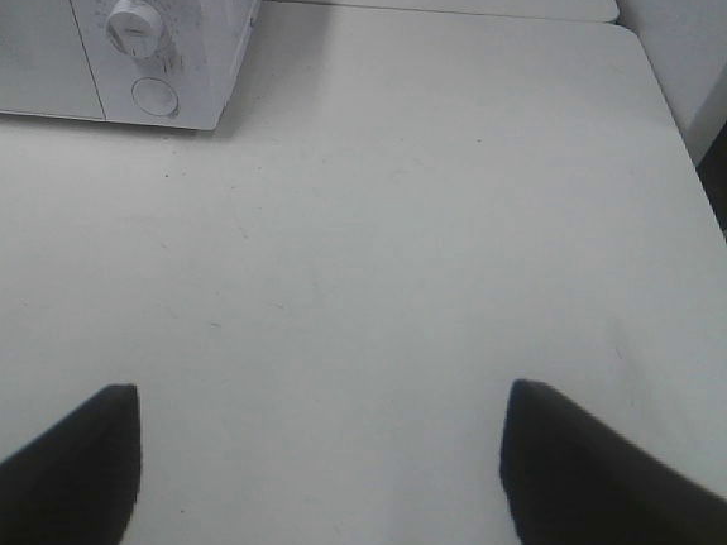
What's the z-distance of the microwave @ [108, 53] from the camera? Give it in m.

0.475 m

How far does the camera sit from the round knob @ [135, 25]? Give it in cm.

43.7 cm

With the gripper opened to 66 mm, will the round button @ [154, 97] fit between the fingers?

yes

